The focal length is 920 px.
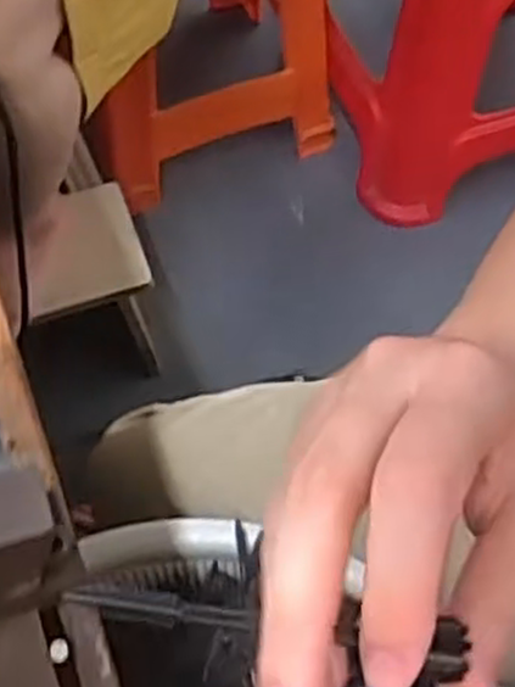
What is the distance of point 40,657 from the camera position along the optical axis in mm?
294

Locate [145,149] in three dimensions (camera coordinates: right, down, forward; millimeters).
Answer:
(-143, -251, 1168)

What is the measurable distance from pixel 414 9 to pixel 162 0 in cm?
37.5

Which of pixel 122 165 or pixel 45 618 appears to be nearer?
pixel 45 618

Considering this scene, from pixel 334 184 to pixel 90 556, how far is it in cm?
87.1

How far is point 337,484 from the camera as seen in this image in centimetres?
19.9

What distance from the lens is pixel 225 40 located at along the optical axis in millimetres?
1453

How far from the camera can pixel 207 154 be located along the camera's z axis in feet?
4.170

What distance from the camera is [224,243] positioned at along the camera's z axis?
48.47 inches

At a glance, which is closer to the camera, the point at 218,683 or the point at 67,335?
the point at 218,683

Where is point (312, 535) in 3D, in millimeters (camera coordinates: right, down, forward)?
(12, 40, 195)

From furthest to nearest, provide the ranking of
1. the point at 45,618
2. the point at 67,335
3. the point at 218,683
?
the point at 67,335 > the point at 218,683 > the point at 45,618

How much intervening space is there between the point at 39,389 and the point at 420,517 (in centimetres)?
94.2

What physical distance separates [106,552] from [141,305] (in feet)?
2.152

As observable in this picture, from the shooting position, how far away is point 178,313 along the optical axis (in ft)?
3.832

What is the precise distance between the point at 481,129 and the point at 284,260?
0.307 metres

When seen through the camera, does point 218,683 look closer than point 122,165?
Yes

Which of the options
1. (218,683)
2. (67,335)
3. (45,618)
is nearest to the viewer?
(45,618)

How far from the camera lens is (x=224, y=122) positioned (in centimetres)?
119.2

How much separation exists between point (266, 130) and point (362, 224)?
190 mm

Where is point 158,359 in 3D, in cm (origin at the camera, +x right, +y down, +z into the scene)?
(-12.3, 1.8, 115.5)

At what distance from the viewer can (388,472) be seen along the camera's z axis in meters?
0.189

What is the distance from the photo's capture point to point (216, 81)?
148.3cm
